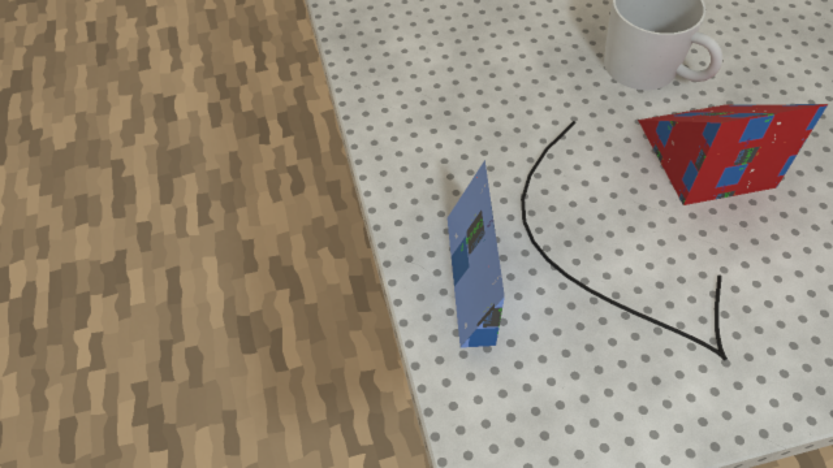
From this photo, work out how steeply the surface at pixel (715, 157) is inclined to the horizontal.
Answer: 90°
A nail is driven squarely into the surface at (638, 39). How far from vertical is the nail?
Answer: 87°
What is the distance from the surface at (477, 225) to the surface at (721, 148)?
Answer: 19.8 centimeters
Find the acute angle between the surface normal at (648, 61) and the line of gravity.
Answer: 85°
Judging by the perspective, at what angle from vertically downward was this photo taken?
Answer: 35°
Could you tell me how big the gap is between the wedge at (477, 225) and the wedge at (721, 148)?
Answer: 17.0 centimeters
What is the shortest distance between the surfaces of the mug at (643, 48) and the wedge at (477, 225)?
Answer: 20.4 centimeters
